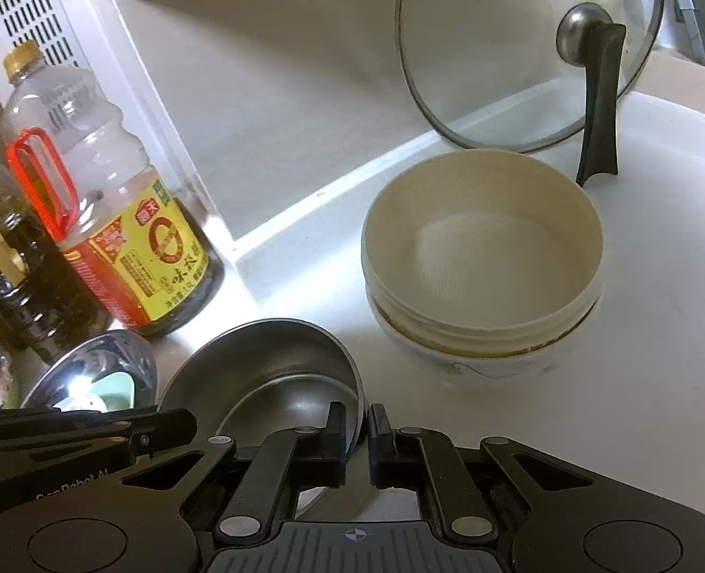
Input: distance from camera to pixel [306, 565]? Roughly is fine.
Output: 0.04 m
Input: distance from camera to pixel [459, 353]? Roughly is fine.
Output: 0.15 m
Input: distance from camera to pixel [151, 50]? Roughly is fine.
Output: 0.20 m
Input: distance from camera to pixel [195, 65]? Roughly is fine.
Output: 0.22 m
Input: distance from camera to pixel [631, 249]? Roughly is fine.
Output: 0.26 m
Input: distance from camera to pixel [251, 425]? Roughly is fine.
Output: 0.19 m
